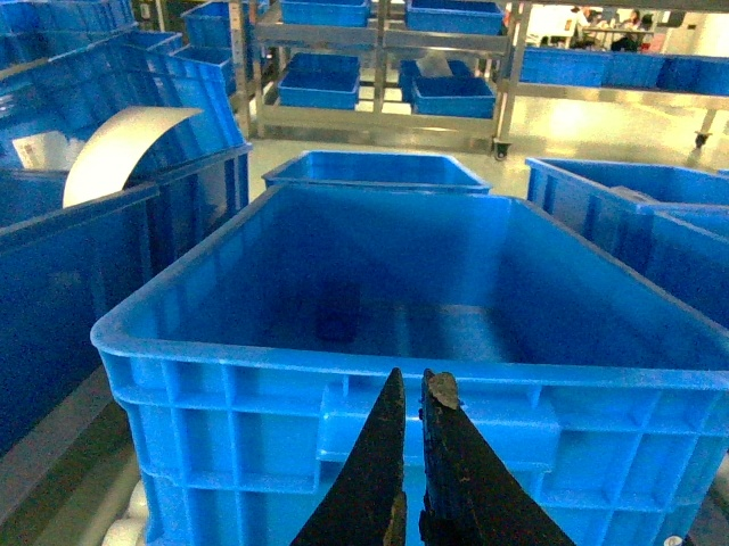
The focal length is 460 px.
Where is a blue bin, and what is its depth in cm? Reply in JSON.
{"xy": [388, 171], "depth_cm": 101.0}
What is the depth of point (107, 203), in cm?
45.6
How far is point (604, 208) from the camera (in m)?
0.67
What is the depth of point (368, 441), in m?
0.08
